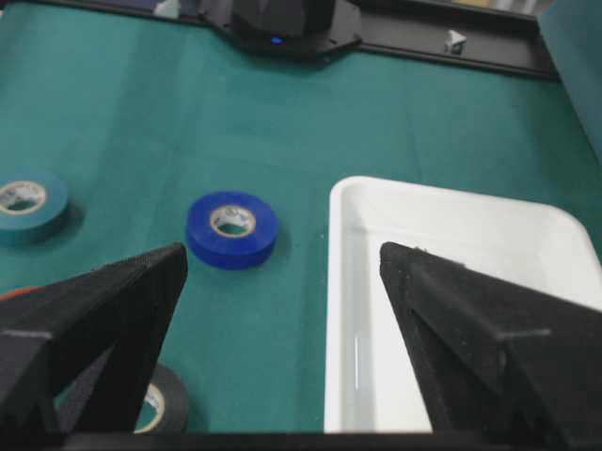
- depth of the white case @ (451, 211) relative to pixel (462, 426), how much more
Measure in cm. No need to be exact. Tell me briefly.
- The white case @ (451, 211) is farther from the camera than pixel (462, 426) by 41 centimeters.
- depth of pixel (466, 193) relative to pixel (214, 423), how much more
Measure in cm. No need to be exact. Tell me briefly.
- Pixel (466, 193) is farther from the camera than pixel (214, 423) by 14 centimeters.
- depth of pixel (401, 146) relative to pixel (224, 235), how much more
Measure in cm. No need to be exact. Tell me briefly.
- Pixel (401, 146) is farther from the camera than pixel (224, 235) by 15 centimeters.
